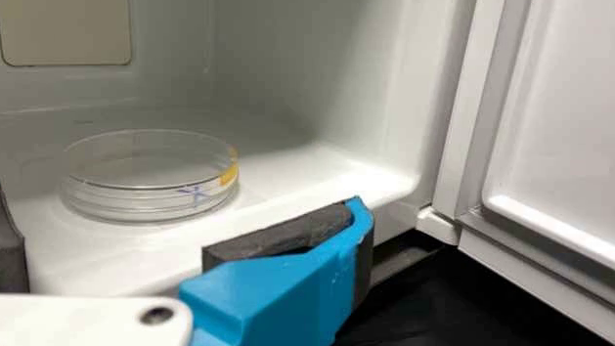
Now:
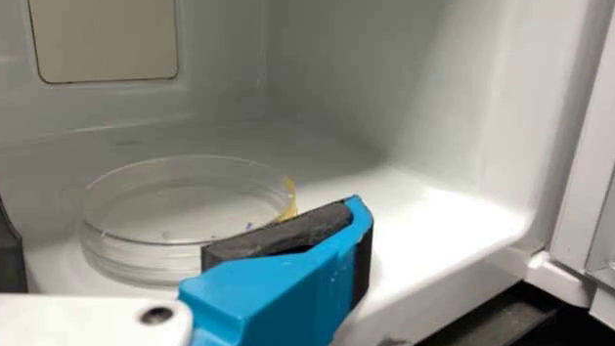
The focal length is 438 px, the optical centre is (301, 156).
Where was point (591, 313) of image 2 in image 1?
[459, 248]
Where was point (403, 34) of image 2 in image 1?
[327, 34]
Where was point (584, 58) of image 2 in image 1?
[452, 58]
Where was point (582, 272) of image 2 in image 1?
[453, 218]
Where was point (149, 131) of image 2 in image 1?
[104, 111]
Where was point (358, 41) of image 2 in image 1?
[291, 38]
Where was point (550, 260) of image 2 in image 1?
[434, 212]
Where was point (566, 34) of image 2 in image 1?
[440, 41]
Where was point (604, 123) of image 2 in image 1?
[466, 107]
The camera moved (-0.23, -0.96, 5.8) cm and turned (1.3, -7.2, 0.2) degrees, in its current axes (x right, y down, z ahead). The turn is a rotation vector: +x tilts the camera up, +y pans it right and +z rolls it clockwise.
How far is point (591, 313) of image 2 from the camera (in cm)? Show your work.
Match in image 1: (459, 248)
Lens distortion: small
Without the rotation = (459, 248) rotated by (-1.3, 7.2, -0.2) degrees = (526, 263)
Parallax in x = 526 - 591 = -65 px
Pixels from centre = 526 - 301 = 225 px
Depth = (focal length × move right - pixels from centre × move ahead) / parallax = (438 × (-0.23) - 225 × 5.8) / (-65) = (-100.74 - 1305) / (-65) = -1405.74 / (-65) = 21.6 cm
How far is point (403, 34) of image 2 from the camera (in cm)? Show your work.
Match in image 1: (327, 34)
Lens distortion: small
Without the rotation = (327, 34) rotated by (-1.3, 7.2, -0.2) degrees = (382, 43)
Parallax in x = 382 - 403 = -21 px
Pixels from centre = 382 - 301 = 81 px
Depth = (focal length × move right - pixels from centre × move ahead) / parallax = (438 × (-0.23) - 81 × 5.8) / (-21) = (-100.74 - 469.8) / (-21) = -570.54 / (-21) = 27.2 cm
